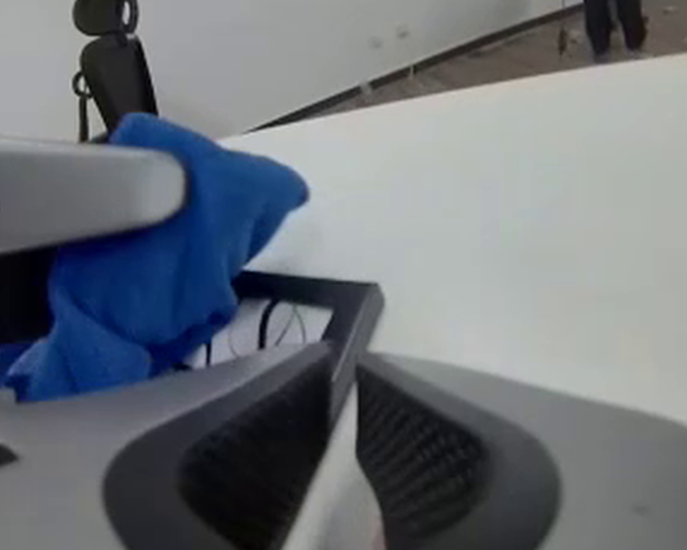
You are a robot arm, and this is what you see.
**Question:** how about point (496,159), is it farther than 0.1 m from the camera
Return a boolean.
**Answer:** true

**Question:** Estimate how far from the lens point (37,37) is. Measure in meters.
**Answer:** About 1.866 m.

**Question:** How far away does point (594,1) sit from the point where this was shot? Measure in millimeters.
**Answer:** It's about 1448 mm away.

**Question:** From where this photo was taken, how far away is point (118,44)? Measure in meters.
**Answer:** It's 0.846 m away.

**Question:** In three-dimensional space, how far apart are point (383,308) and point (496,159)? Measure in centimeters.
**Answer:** It's about 12.9 cm.

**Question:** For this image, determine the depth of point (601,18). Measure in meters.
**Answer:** It's 1.512 m away.

